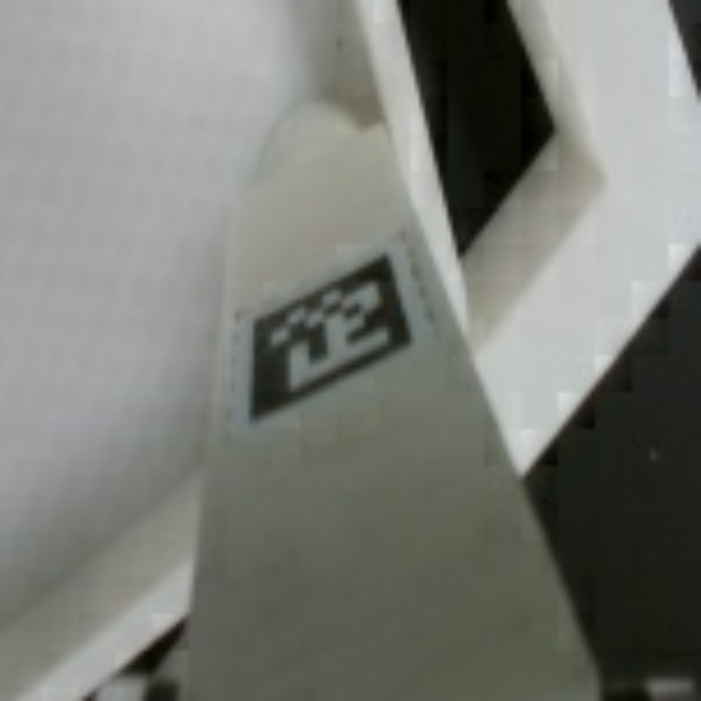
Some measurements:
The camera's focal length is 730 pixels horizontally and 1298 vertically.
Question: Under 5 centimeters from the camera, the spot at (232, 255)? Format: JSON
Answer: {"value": false}

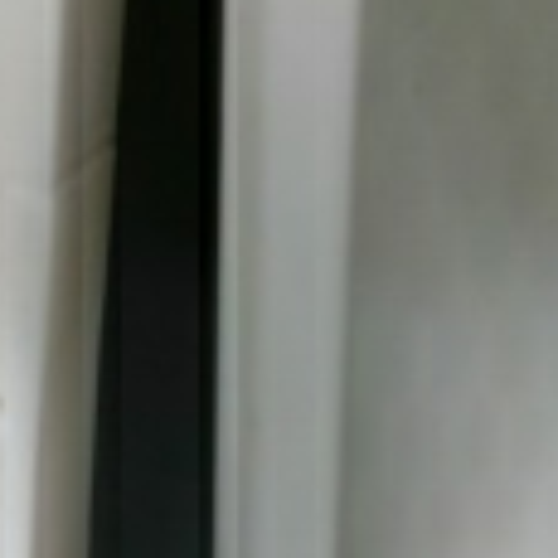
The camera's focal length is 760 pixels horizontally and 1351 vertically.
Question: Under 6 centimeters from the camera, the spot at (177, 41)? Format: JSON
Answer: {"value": false}

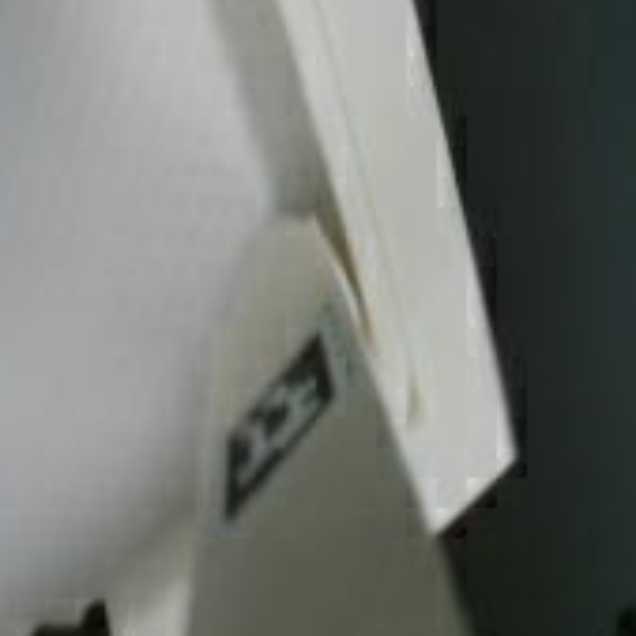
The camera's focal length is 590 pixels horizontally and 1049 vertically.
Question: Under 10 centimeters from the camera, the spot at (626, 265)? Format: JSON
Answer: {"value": false}

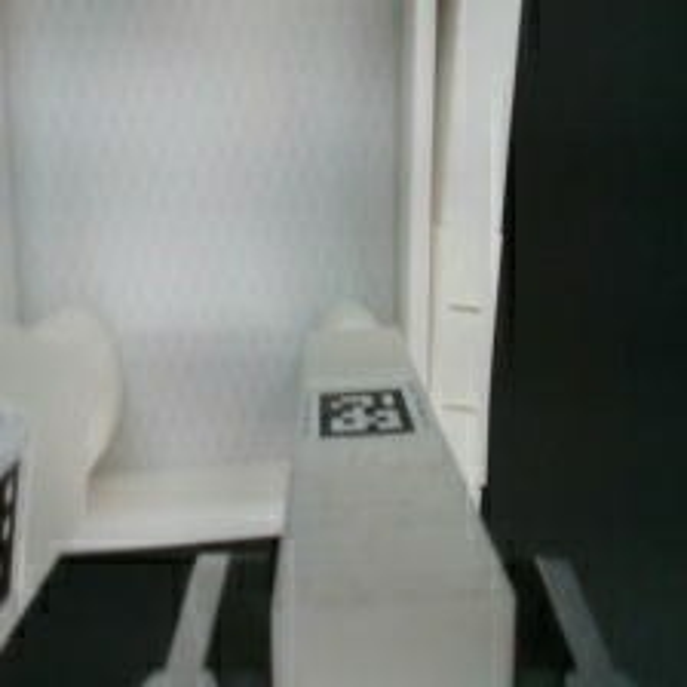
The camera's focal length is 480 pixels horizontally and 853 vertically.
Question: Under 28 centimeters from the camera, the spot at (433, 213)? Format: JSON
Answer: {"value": true}

